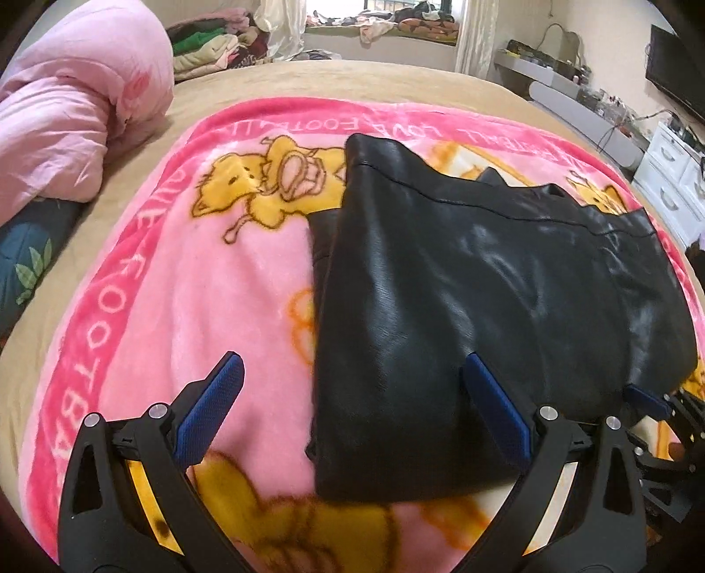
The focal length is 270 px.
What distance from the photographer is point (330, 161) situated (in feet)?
1.05

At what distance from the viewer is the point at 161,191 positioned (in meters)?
0.28

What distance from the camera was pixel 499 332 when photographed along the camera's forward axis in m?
0.13

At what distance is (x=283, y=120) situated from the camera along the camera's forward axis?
16.15 inches

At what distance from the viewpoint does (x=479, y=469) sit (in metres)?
0.10

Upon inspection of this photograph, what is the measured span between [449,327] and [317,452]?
89mm

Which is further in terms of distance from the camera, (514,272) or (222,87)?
(222,87)

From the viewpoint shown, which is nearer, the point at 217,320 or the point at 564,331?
the point at 564,331

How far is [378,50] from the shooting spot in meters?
1.83

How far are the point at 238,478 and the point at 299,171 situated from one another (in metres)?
0.30

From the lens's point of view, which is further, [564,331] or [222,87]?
[222,87]

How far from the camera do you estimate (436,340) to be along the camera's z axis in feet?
0.41

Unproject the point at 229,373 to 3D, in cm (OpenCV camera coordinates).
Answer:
(-5.0, 3.8, 9.8)

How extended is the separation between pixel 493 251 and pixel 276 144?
31.7cm

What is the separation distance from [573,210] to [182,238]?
16.48 inches

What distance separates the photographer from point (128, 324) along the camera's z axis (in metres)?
0.17

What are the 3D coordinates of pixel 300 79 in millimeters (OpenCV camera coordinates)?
(-178, -692, 737)

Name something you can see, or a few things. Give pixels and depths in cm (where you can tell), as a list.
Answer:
- tan bedsheet [352, 79]: 72.8 cm
- pink cartoon blanket [185, 282]: 20.0 cm
- pink duvet [74, 128]
- black leather garment [476, 282]: 15.0 cm
